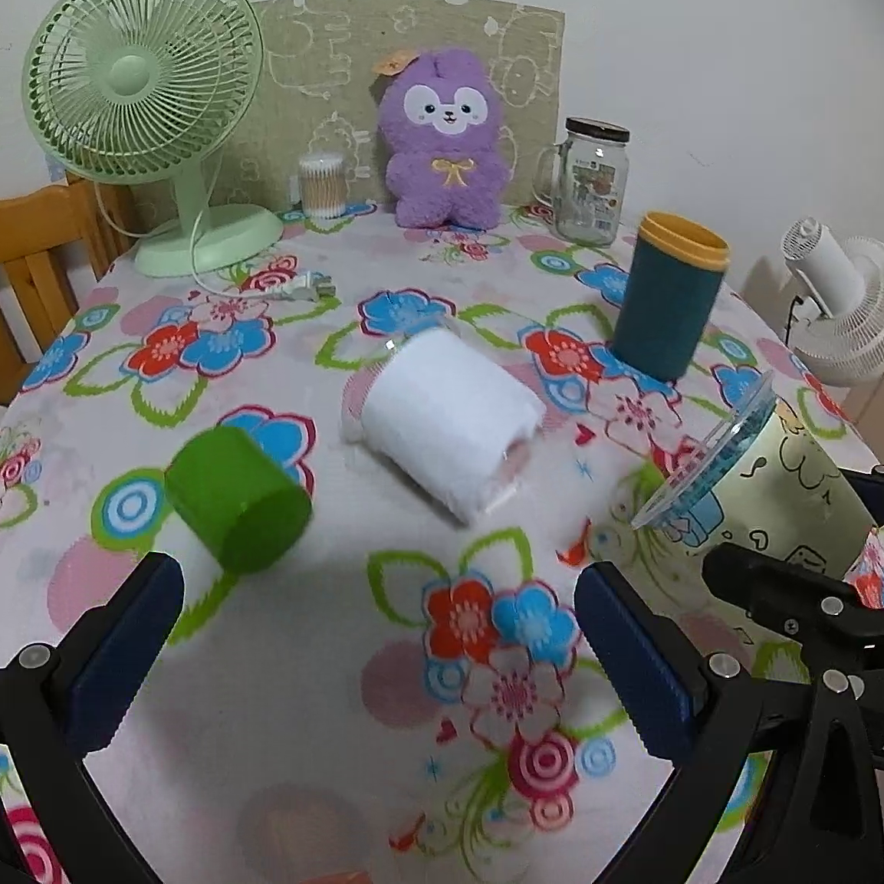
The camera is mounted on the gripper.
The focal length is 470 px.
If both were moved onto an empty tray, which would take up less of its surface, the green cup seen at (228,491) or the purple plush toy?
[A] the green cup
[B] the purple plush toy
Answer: [A] the green cup
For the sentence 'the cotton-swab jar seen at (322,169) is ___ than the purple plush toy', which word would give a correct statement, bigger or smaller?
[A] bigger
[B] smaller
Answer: [B] smaller
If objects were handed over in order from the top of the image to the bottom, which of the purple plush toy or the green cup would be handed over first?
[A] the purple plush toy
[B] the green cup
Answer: [A] the purple plush toy
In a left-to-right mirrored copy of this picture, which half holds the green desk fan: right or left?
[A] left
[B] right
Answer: [B] right
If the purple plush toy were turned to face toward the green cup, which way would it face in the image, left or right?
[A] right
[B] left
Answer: [B] left
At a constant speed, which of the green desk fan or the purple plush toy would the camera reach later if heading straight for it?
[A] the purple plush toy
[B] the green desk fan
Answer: [A] the purple plush toy
